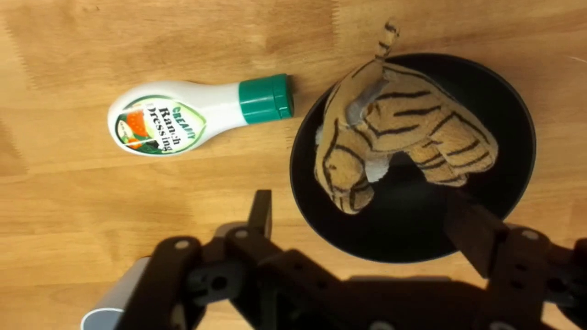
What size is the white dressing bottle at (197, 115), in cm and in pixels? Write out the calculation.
Actual size ~ 14.6 cm
Endpoints: (108, 122), (292, 108)
Size in the image = sqrt((292 - 108)**2 + (122 - 108)**2) = 185 px
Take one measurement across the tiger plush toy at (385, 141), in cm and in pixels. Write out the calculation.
Actual size ~ 8.6 cm
Endpoints: (327, 193), (443, 90)
Size in the image = sqrt((443 - 327)**2 + (193 - 90)**2) = 155 px
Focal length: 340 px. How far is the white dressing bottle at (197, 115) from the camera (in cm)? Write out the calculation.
Depth = focal length * actual size / size in the image = 340 * 14.6 / 185 = 26.8 cm
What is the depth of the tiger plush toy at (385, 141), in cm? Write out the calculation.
Depth = focal length * actual size / size in the image = 340 * 8.6 / 155 = 18.9 cm
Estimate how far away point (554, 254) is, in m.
0.112
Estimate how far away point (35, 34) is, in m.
0.281
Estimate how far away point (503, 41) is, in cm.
25.8
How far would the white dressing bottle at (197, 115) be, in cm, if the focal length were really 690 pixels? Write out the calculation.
Depth = focal length * actual size / size in the image = 690 * 14.6 / 185 = 54.5 cm
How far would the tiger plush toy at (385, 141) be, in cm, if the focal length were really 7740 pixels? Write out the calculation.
Depth = focal length * actual size / size in the image = 7740 * 8.6 / 155 = 429.4 cm
